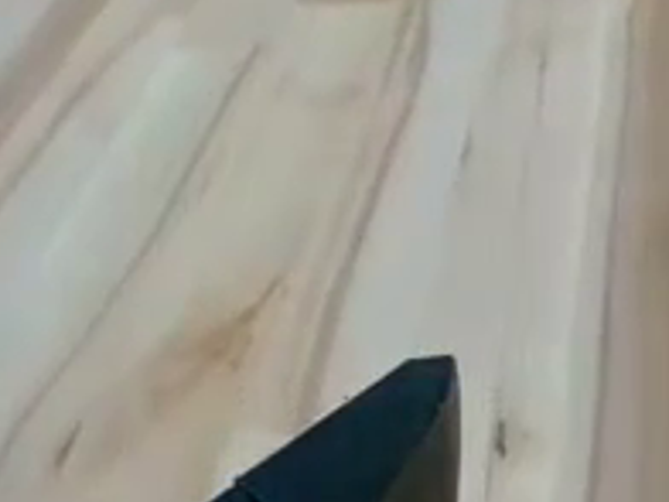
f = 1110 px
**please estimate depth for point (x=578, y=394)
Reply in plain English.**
Point (x=578, y=394) has a depth from the camera of 29.2 cm.

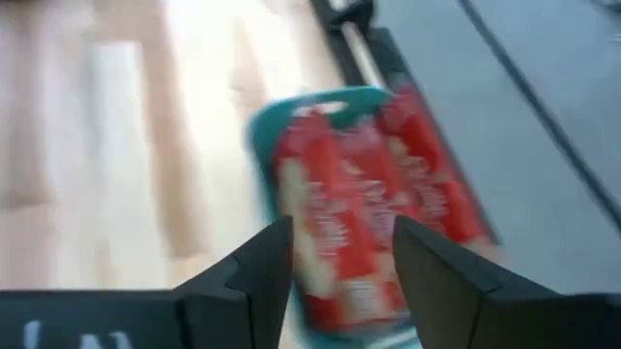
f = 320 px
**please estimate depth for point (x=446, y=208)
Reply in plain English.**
Point (x=446, y=208) has a depth from the camera of 23.8 cm.

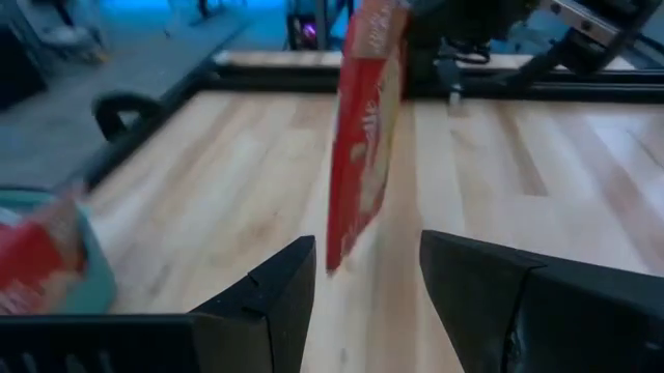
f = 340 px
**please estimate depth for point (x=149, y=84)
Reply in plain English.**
Point (x=149, y=84) has a depth from the camera of 239.2 cm.

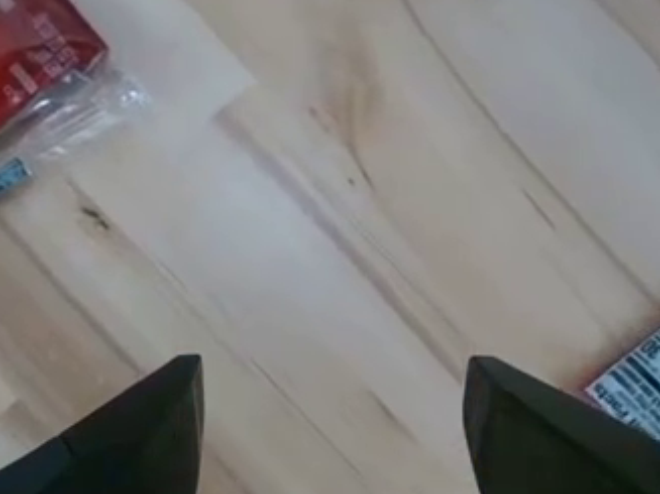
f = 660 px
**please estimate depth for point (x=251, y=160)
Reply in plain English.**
Point (x=251, y=160) has a depth from the camera of 22.3 cm.

